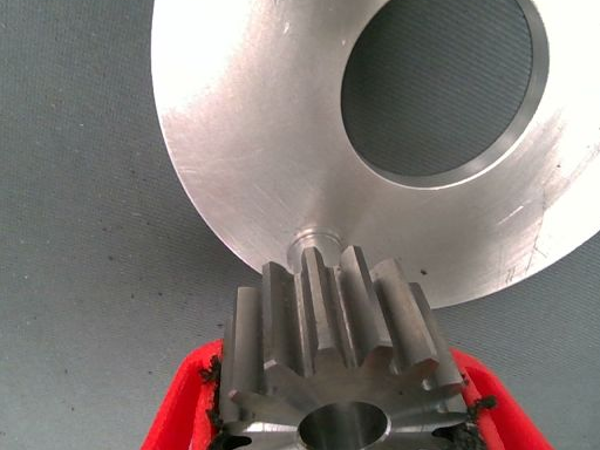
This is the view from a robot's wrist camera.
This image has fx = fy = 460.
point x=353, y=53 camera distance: 11.0 cm.
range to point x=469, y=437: 7.4 cm.
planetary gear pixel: x=341, y=368
